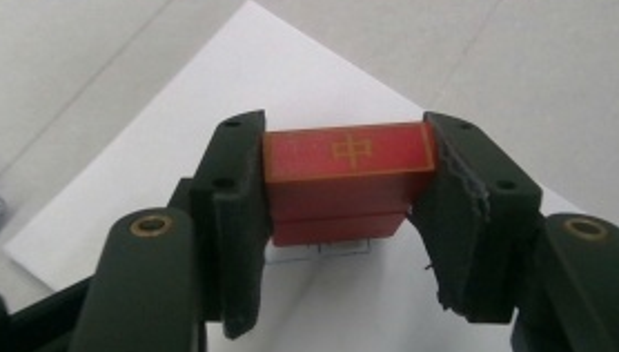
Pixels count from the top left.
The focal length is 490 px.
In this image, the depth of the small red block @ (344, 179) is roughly 9.9 cm.
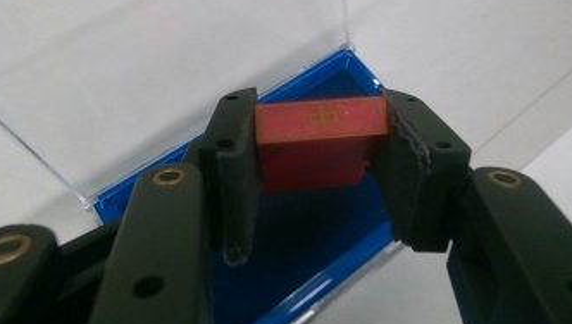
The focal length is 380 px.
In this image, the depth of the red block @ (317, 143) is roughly 10.3 cm.
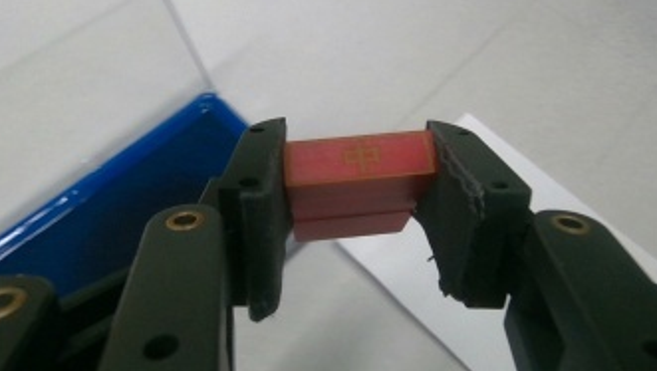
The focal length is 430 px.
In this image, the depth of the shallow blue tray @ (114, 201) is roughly 19.0 cm.
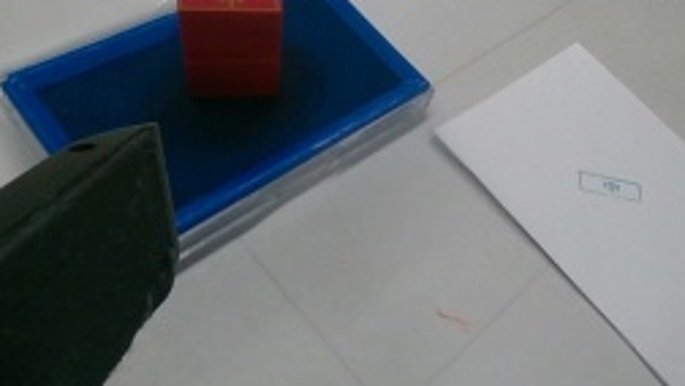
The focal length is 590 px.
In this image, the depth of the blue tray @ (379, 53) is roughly 25.0 cm.
